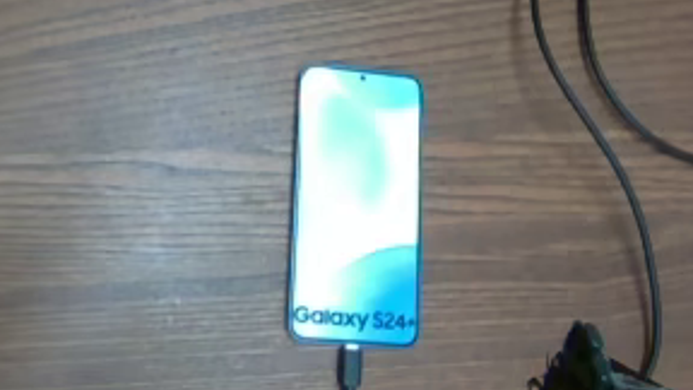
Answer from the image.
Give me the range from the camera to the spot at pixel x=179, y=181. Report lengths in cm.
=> Around 43.8 centimetres.
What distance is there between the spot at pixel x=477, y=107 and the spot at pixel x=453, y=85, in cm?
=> Around 2.0 centimetres.
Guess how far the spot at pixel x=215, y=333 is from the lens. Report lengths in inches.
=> Around 17.2 inches.
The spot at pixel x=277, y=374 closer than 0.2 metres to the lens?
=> No.
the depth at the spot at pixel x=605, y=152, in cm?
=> Around 51.5 centimetres.
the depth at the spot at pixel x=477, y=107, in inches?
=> Around 20.0 inches.
